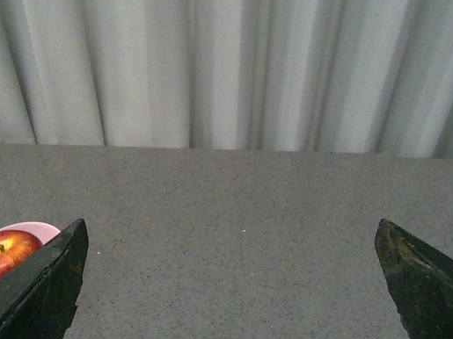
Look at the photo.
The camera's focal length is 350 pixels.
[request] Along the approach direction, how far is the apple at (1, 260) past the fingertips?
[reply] 18.0 cm
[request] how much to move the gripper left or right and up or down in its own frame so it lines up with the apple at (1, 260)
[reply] 21.3 cm left, 21.4 cm down
